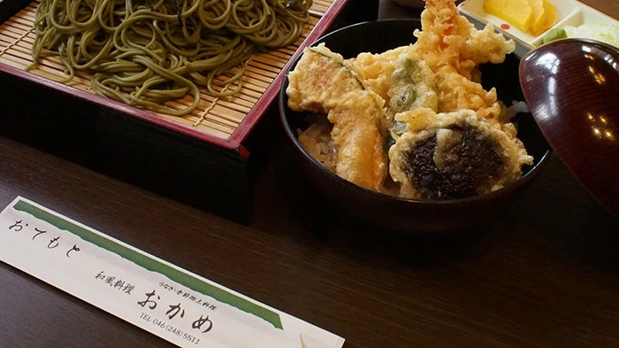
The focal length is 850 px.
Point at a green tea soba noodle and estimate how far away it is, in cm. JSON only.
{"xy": [165, 13], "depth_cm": 49.7}
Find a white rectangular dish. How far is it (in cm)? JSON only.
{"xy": [559, 2], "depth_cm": 58.3}
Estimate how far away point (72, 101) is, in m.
0.45
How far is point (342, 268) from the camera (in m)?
0.44
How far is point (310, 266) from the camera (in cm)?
43.9
